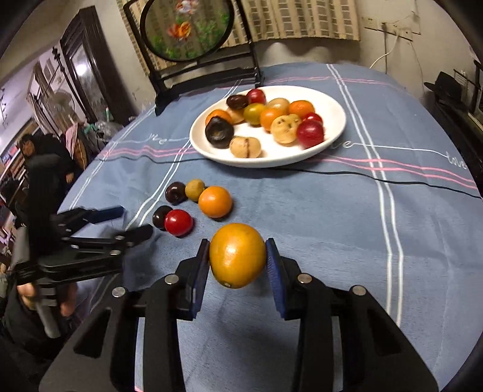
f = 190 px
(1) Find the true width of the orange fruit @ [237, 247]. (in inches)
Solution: 1.3 inches
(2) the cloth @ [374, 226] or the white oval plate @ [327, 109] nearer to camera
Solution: the cloth
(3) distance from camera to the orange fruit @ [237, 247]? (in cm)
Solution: 10.2 centimeters
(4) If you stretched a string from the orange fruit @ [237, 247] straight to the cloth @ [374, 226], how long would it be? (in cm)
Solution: 14.3 centimeters
